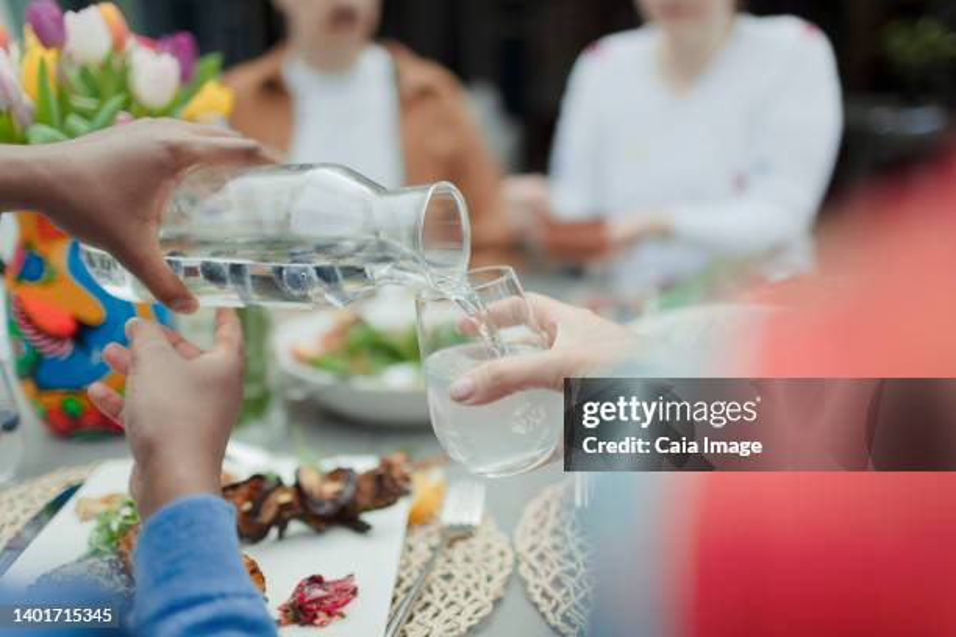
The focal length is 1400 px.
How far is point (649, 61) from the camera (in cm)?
193.5
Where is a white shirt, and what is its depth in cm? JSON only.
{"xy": [705, 147], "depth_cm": 185.6}
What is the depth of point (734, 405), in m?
0.88
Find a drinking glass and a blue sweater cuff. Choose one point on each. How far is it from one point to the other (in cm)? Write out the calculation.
Drinking glass: pixel (474, 347), depth ≈ 91.7 cm
Blue sweater cuff: pixel (189, 558), depth ≈ 77.5 cm
Gap across the image ≈ 19.4 cm
Depth gap = 91.7 - 77.5 = 14.2 cm
Distance = √(gap across the image² + depth gap²) = √(19.4² + 14.2²) = 24.0 cm
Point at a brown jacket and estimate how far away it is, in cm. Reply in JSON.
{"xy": [419, 128], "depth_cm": 197.6}
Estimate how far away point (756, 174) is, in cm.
183.8
